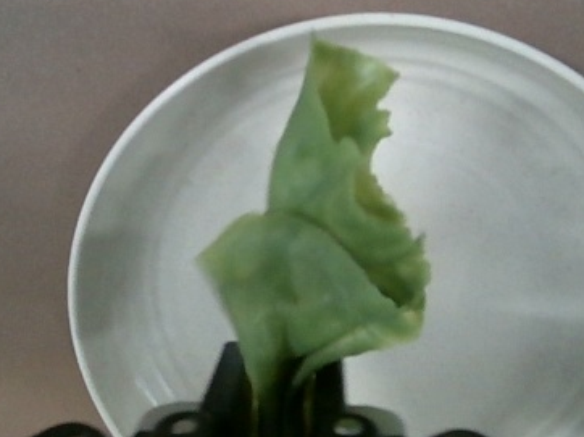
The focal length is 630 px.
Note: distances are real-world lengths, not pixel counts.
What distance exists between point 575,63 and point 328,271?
111 mm

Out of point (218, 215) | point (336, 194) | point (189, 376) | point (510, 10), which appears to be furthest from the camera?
point (189, 376)

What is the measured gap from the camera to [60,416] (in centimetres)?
25.9

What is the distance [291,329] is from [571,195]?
0.347ft

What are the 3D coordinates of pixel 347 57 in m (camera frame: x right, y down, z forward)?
(0.012, -0.034, 0.129)

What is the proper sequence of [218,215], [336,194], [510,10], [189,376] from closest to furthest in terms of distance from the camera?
[336,194] < [510,10] < [218,215] < [189,376]

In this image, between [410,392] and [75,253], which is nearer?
[75,253]

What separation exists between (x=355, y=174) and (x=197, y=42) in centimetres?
9.5

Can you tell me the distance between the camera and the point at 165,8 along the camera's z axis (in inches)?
7.69

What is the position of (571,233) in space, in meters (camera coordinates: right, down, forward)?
(0.088, 0.005, 0.194)

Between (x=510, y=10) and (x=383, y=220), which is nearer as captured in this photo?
(x=383, y=220)

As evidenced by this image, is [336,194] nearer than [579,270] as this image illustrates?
Yes

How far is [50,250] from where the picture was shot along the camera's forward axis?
0.761 ft

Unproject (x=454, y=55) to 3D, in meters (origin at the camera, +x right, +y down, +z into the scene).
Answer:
(0.046, -0.046, 0.173)

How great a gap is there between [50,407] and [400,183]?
166 millimetres

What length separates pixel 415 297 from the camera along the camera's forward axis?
13.5 cm

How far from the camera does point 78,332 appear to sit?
0.685 feet

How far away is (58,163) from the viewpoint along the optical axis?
21.9cm

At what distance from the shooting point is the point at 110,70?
0.205 m

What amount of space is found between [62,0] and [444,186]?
0.446 feet

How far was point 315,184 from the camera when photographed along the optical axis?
12.9 cm

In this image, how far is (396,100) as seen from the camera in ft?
0.610

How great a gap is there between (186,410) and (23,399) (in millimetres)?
153
